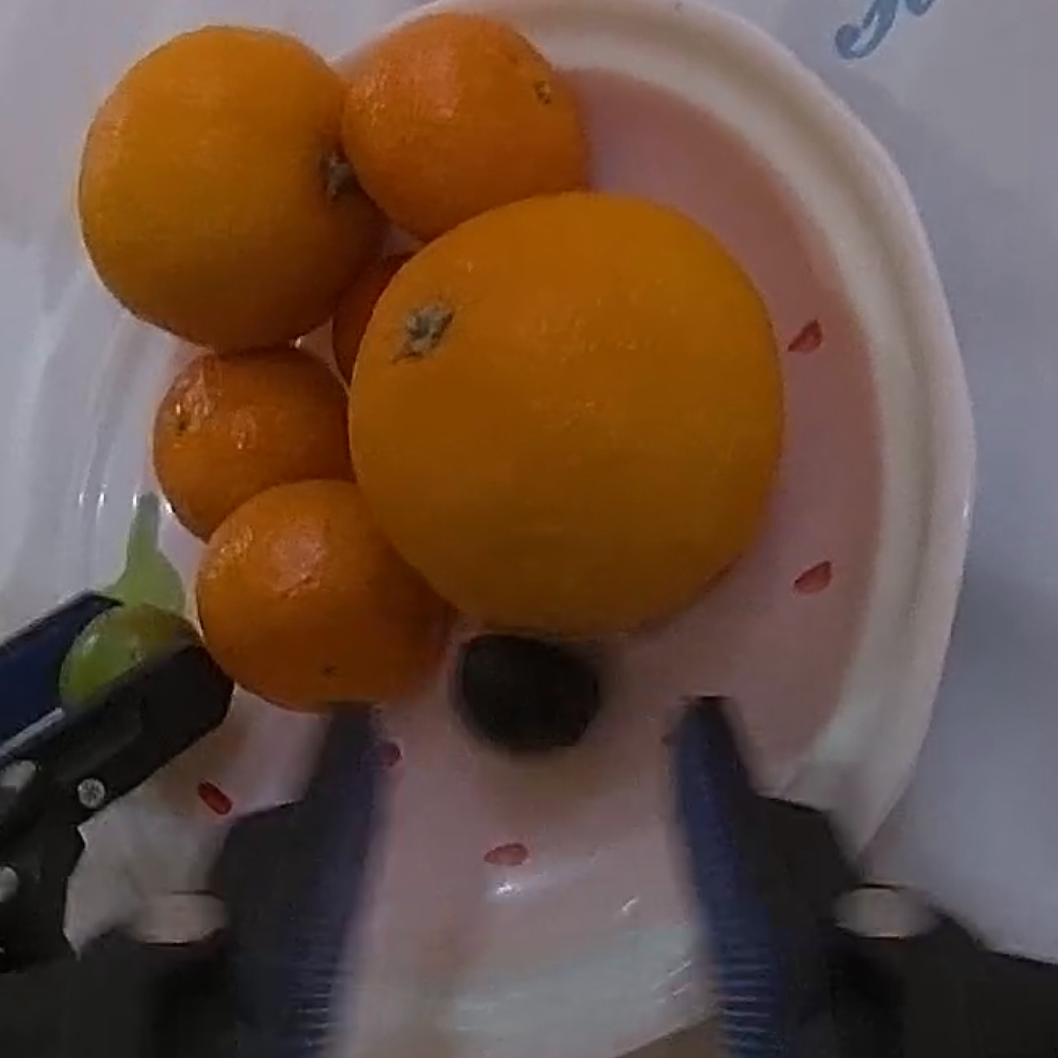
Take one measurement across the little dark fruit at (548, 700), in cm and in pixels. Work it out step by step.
Actual size ≈ 2.6 cm
Edge pixels: (450, 681), (605, 712)
Size in the image = √((605 − 450)² + (712 − 681)²) = 158 px
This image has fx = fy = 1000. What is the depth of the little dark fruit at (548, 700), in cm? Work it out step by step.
Distance from the camera = focal length × actual size / size in the image = 1000 × 2.6 / 158 = 16.5 cm
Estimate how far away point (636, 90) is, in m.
0.156
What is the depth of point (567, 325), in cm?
12.2
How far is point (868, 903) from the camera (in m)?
0.078
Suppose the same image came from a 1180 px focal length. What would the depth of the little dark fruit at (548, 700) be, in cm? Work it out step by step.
Distance from the camera = focal length × actual size / size in the image = 1180 × 2.6 / 158 = 19.4 cm
